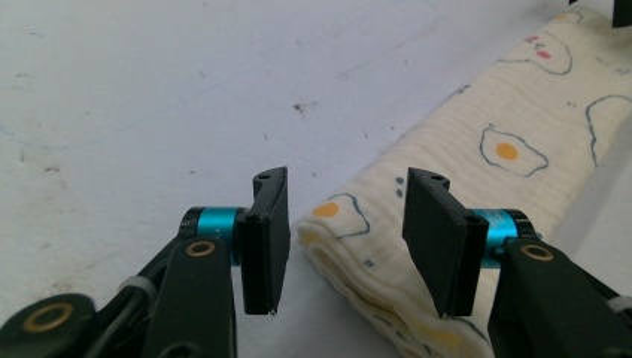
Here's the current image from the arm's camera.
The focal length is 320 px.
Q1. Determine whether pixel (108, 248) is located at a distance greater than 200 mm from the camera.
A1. No

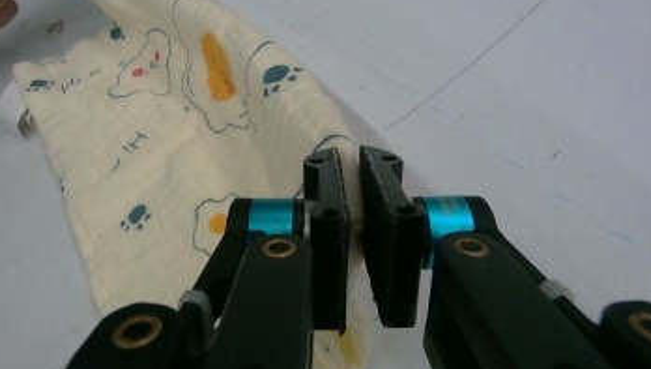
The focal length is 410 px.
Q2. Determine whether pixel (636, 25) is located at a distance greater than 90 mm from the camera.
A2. Yes

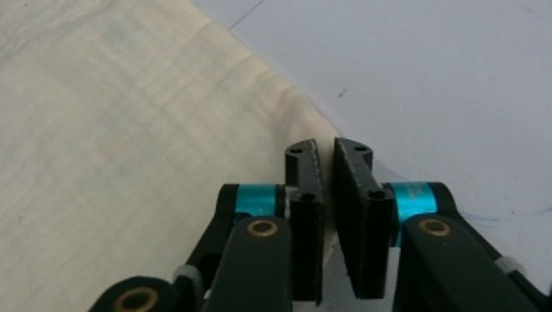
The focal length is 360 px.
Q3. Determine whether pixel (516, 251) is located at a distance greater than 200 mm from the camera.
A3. No

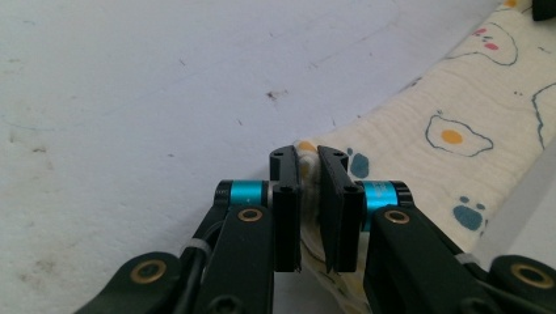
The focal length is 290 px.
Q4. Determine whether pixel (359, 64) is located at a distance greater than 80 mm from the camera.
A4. Yes

